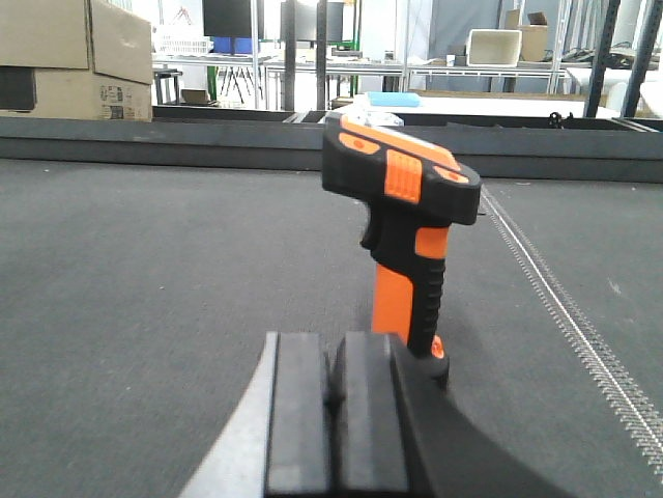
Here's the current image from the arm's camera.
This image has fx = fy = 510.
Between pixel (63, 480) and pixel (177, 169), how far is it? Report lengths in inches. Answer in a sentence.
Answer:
The distance of pixel (177, 169) from pixel (63, 480) is about 27.2 inches.
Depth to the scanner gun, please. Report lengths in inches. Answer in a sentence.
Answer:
The depth of the scanner gun is 11.4 inches.
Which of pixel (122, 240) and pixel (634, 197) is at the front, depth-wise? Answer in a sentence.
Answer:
Out of pixel (122, 240) and pixel (634, 197), closest to the camera is pixel (122, 240).
